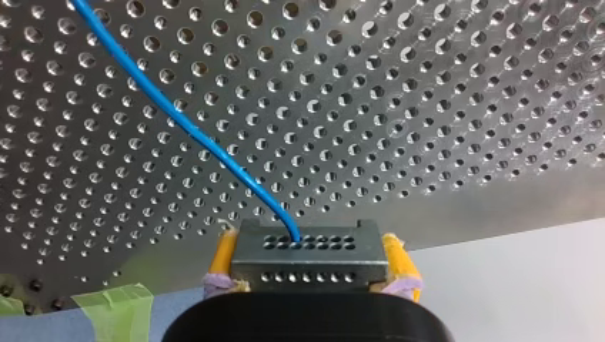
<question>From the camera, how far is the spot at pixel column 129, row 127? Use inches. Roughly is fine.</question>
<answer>11</answer>
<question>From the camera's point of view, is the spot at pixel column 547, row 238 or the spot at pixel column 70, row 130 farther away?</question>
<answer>spot at pixel column 547, row 238</answer>
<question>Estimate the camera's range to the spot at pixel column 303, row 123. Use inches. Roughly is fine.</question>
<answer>11</answer>
